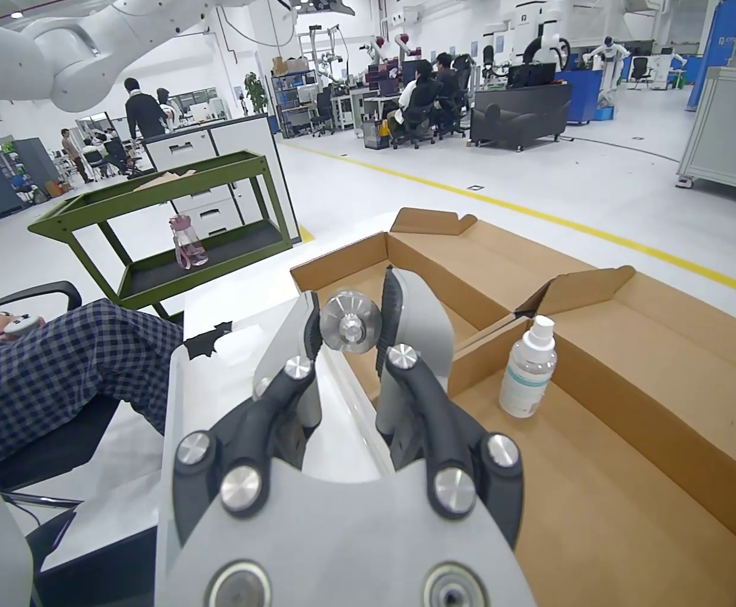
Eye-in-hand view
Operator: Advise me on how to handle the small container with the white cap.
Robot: Grip gently and keep it upright.
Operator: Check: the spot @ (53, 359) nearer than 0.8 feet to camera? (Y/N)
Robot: N
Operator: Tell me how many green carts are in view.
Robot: There is one green cart.
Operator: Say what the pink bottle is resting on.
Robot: The pink bottle is on the lower shelf of the green cart.
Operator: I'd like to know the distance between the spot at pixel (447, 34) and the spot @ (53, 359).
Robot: ~26.2 feet
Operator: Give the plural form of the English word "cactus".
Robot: The plural of "cactus" is "cacti" or "cactuses".
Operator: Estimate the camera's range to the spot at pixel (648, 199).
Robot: ~6.4 feet
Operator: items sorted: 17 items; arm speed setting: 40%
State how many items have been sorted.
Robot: 17 items have been sorted.
